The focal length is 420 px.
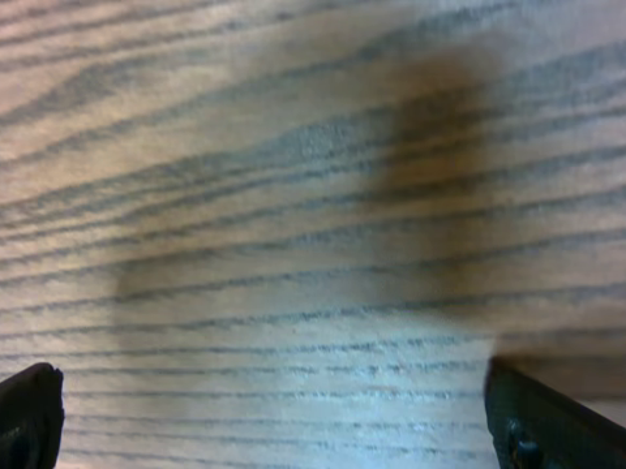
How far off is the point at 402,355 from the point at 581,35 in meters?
0.073

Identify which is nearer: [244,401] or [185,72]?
[185,72]

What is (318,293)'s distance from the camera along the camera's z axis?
0.329ft

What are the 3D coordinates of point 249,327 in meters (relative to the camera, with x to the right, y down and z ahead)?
(-0.016, 0.024, 0.106)

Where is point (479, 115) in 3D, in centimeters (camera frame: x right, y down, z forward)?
(3.2, -2.3, 8.3)

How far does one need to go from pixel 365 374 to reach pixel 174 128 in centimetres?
7.4

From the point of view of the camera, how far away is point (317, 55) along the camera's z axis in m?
0.085

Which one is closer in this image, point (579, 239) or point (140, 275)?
point (579, 239)

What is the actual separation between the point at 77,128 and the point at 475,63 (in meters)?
0.090

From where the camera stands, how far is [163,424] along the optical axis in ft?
0.401

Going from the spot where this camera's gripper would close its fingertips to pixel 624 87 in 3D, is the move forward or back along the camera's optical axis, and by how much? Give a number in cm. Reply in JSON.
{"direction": "back", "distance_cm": 1.7}

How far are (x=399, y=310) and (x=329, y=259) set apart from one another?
0.065ft

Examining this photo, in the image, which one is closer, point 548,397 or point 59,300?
point 548,397

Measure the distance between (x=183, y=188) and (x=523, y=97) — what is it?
2.89 inches

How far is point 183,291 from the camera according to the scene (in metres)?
0.107

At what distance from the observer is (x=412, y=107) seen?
8.4cm

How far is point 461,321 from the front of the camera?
9.6cm

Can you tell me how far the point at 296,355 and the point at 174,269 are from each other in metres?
0.038

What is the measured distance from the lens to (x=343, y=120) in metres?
0.087

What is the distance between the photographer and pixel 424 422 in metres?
0.106

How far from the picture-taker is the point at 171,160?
97 mm

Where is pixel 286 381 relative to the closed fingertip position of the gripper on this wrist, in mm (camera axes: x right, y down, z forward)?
(0, 4, 15)

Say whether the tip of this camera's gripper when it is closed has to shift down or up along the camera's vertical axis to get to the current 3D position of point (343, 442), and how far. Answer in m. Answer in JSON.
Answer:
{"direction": "down", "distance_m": 0.020}

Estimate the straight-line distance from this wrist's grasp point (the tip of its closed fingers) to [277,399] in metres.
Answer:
0.020

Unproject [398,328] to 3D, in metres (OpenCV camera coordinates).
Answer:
(0.020, 0.022, 0.099)
